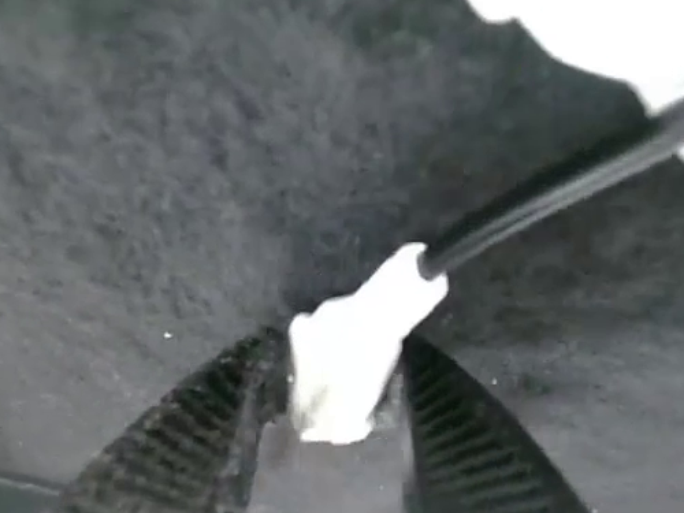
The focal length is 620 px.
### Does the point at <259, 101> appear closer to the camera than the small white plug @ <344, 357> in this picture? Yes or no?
yes

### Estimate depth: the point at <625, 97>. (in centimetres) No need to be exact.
8 centimetres

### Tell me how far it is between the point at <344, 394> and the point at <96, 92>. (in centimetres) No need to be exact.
7 centimetres

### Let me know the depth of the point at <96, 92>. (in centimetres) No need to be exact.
8 centimetres

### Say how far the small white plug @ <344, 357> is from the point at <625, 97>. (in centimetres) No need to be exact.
6 centimetres

